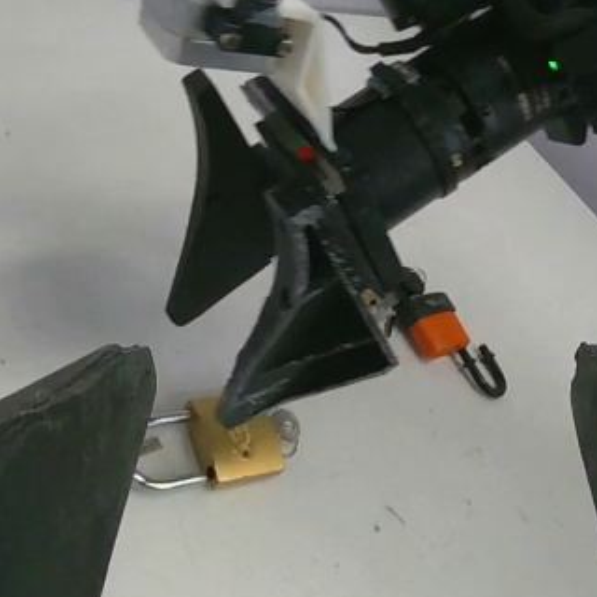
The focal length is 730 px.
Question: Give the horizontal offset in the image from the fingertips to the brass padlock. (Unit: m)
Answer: left by 0.055

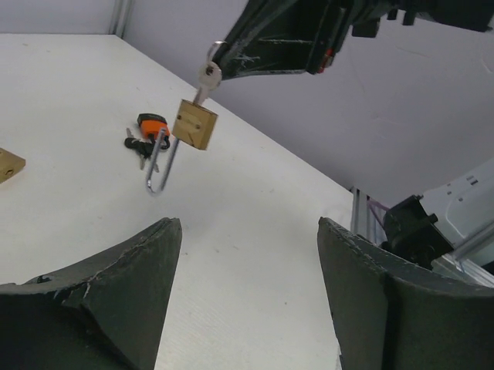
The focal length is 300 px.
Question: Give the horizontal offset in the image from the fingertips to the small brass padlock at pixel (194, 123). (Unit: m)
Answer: left by 0.036

